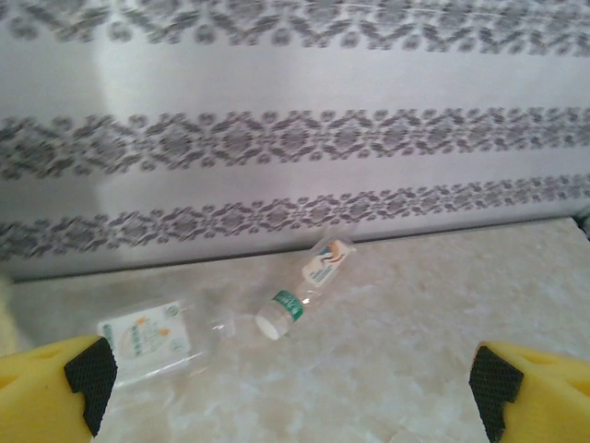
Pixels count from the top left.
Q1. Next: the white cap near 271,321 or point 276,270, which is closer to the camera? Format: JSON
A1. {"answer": "white cap near 271,321"}

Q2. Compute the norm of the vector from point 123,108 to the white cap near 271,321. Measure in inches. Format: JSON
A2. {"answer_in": 10.6}

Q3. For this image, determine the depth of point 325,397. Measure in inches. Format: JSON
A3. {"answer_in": 16.8}

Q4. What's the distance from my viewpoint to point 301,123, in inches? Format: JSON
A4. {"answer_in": 14.3}

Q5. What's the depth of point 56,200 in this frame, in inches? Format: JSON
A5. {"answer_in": 14.5}

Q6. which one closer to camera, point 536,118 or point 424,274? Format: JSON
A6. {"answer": "point 536,118"}

